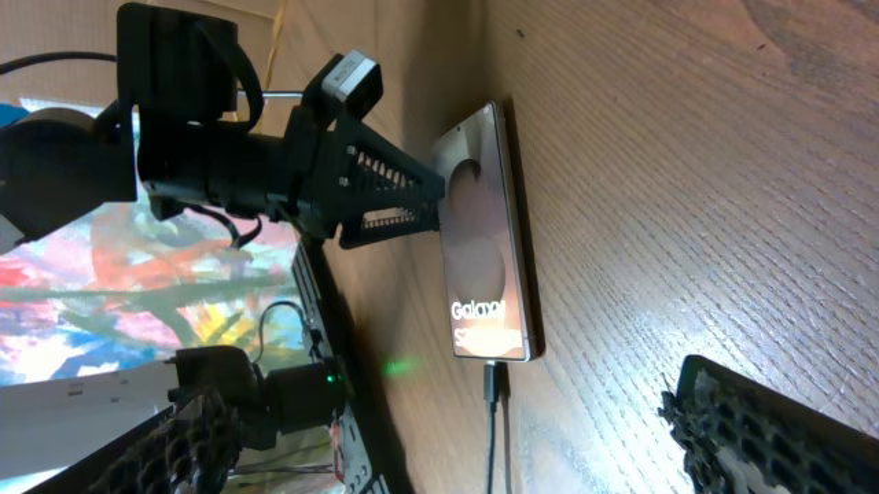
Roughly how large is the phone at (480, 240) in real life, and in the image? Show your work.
Real size ≈ 15.9 cm
Edges: (464, 121), (496, 359)
Apparent size = √((496 − 464)² + (359 − 121)²) = 240 px
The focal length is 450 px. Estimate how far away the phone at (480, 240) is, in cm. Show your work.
Depth = focal length × real size ÷ apparent size = 450 × 15.9 ÷ 240 = 29.8 cm
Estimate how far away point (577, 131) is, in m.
0.241
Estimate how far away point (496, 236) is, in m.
0.278
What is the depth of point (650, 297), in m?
0.206
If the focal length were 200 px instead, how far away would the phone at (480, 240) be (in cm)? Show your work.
Depth = focal length × real size ÷ apparent size = 200 × 15.9 ÷ 240 = 13.2 cm
